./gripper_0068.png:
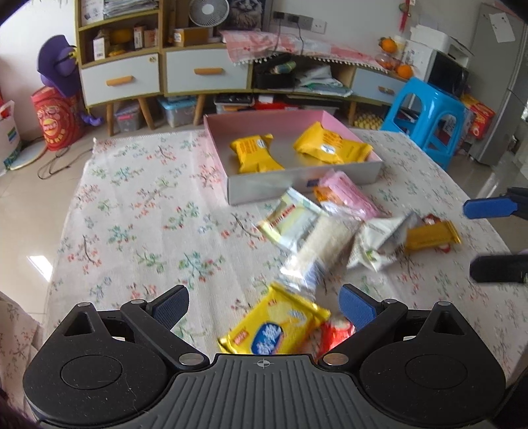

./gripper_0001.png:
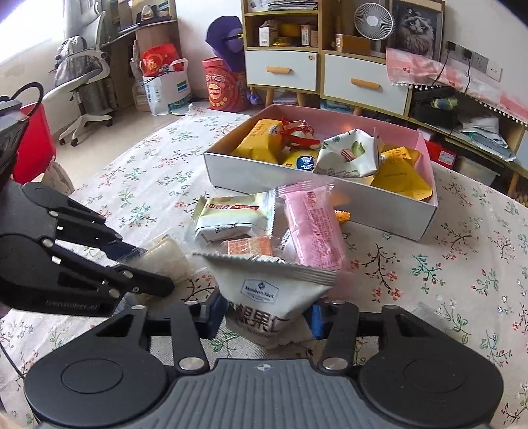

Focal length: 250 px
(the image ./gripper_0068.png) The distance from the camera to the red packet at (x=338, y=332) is 20.0 centimetres.
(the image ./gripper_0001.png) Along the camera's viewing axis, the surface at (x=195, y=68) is 140.8 centimetres out.
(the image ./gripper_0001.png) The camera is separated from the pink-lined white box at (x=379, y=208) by 21.0 centimetres.
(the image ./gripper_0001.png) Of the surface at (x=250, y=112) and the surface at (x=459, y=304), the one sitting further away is the surface at (x=250, y=112).
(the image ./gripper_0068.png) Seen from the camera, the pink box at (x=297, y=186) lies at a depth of 33.3 centimetres.
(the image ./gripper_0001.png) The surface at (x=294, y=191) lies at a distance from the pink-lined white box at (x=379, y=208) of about 8.4 centimetres.
